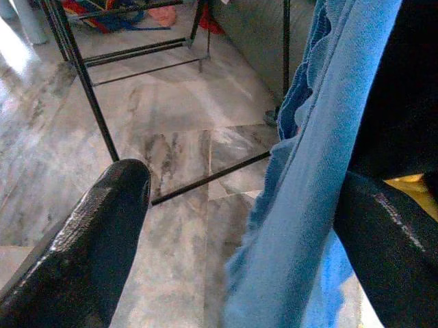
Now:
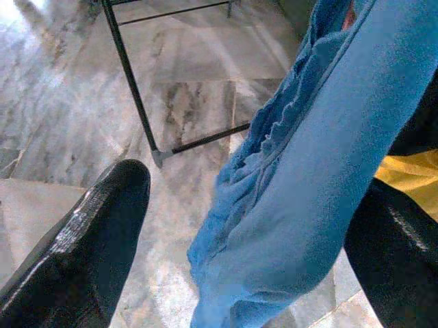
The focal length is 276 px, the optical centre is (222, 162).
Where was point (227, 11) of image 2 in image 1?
[198, 67]
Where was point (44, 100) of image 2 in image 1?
[21, 161]
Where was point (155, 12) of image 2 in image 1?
[131, 72]
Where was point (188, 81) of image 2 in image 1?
[165, 132]
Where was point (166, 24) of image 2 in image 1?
[141, 82]
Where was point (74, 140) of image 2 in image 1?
[51, 199]
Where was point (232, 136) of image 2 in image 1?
[210, 183]
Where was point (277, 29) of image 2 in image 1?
[245, 80]
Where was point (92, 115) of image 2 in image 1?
[69, 172]
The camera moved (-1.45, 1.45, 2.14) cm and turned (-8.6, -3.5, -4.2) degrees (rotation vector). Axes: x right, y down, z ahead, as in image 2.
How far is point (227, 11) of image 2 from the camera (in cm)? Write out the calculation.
Same point in image 1: (198, 67)
Lens distortion: small
With the camera's turn undone = (198, 67) rotated by (8.6, 3.5, 4.2) degrees = (223, 17)
Disparity in y = 17 - 11 = 6 px, too small to triangulate
Estimated depth ≈ 105.8 cm
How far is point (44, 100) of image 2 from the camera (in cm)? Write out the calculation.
Same point in image 1: (21, 161)
Lens distortion: small
With the camera's turn undone = (21, 161) rotated by (8.6, 3.5, 4.2) degrees = (45, 106)
Disparity in y = 106 - 100 = 6 px, too small to triangulate
Estimated depth ≈ 83.0 cm
